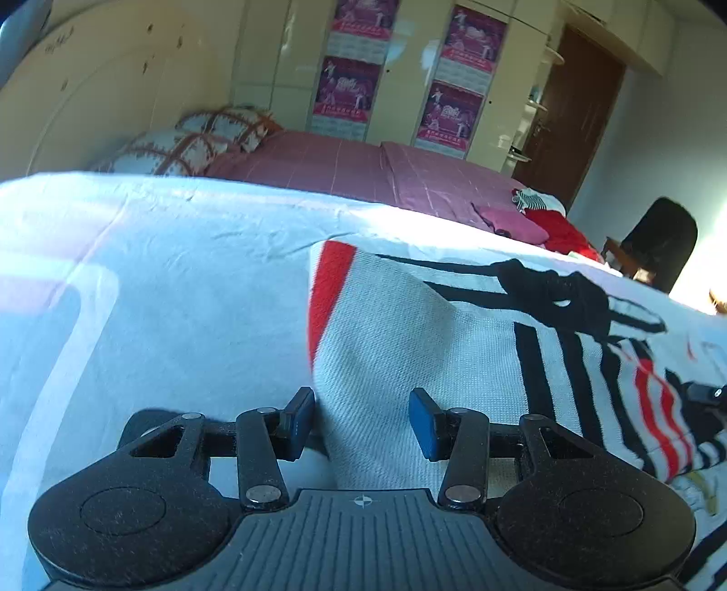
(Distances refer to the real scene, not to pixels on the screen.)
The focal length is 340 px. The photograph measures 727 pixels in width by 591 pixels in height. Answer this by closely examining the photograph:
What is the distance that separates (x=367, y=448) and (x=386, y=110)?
8.146 ft

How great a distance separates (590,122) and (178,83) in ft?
11.465

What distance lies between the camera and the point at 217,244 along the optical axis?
22.4 cm

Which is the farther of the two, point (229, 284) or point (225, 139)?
point (225, 139)

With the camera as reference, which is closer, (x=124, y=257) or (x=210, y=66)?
(x=124, y=257)

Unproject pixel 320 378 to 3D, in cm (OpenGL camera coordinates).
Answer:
(-1.9, -3.1, -15.5)

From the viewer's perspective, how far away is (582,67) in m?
2.055

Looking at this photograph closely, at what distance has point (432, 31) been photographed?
1698mm

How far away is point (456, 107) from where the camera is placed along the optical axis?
209.7 centimetres

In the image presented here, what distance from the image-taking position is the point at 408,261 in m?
0.259

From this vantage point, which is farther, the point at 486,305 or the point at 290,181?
the point at 290,181

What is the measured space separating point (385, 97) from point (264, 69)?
87.1cm

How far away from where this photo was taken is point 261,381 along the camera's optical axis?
0.160 m

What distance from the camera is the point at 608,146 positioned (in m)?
2.509

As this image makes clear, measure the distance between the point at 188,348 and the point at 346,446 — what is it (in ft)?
0.315

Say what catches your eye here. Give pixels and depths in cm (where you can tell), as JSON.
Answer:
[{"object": "small grey knit sweater", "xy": [410, 345], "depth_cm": 17.1}, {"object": "dark chair", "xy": [659, 241]}, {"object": "pink bed", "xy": [364, 169], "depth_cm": 137.6}]

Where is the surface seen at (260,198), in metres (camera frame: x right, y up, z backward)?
(-0.092, 0.102, -0.290)

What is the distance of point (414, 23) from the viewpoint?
65.47 inches
